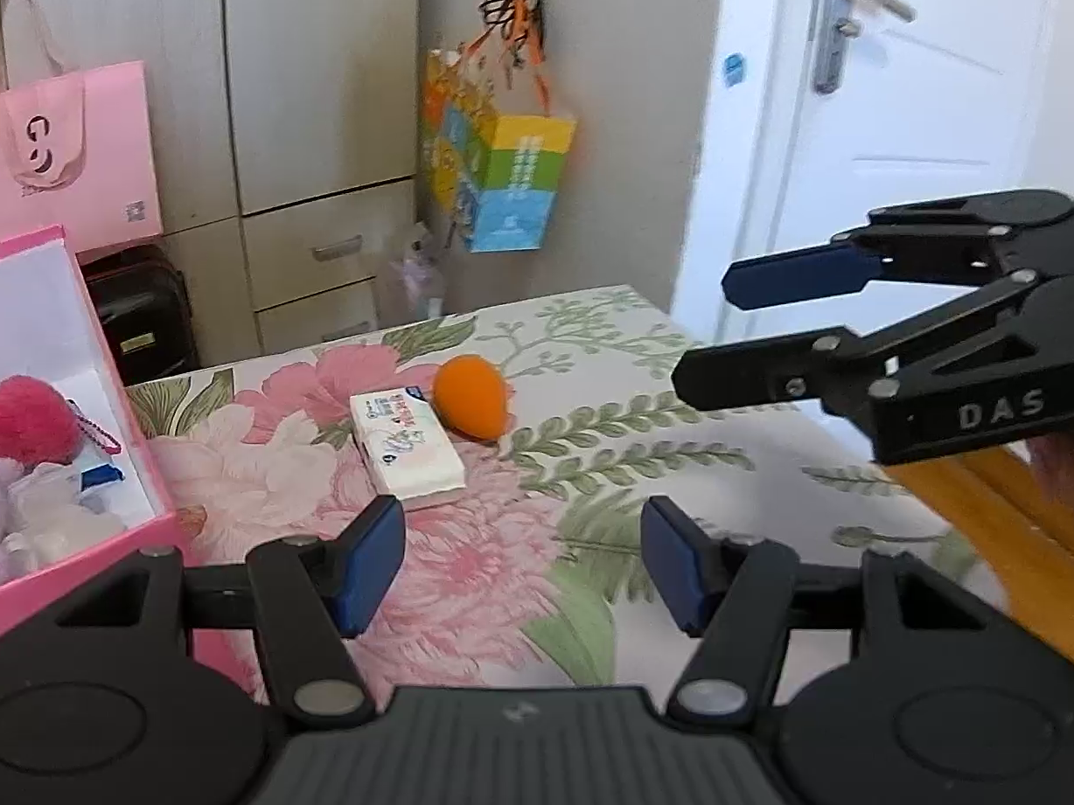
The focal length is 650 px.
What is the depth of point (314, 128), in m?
1.046
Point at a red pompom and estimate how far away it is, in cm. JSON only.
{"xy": [28, 421], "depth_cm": 26.7}
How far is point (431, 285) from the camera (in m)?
1.217
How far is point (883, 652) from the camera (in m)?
0.062
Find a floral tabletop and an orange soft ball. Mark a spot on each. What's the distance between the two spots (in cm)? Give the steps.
Floral tabletop: at (596, 447), depth ≈ 37.0 cm
Orange soft ball: at (474, 386), depth ≈ 36.0 cm
Gap in the image plane ≈ 7.8 cm
Depth gap = 37.0 - 36.0 = 1.0 cm
Total distance = √(gap in the image plane² + depth gap²) = √(7.8² + 1.0²) = 7.9 cm
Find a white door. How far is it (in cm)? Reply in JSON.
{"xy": [903, 80], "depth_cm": 75.2}
